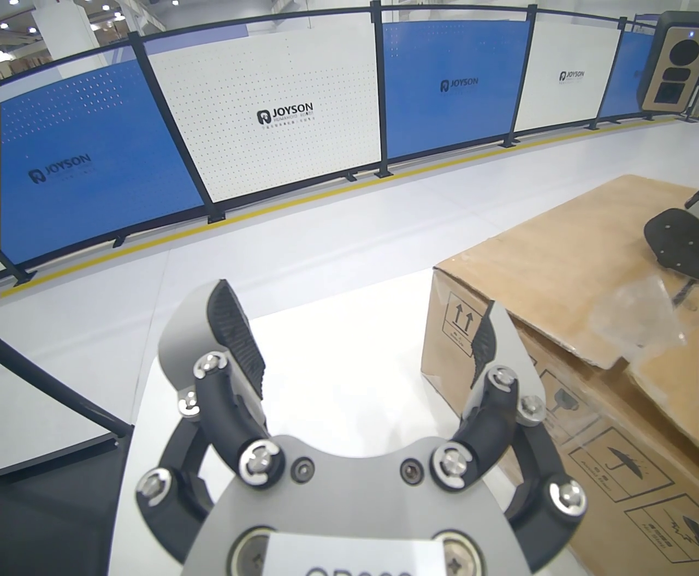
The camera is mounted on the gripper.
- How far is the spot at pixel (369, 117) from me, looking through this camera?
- 6.7 ft
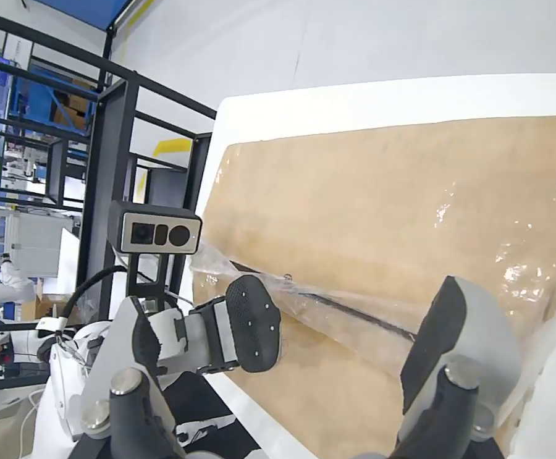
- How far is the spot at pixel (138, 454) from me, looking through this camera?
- 0.2 ft
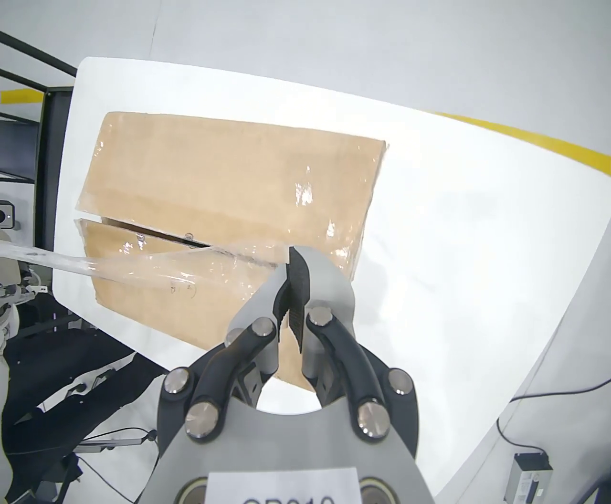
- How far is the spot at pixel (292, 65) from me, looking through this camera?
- 3.0 ft
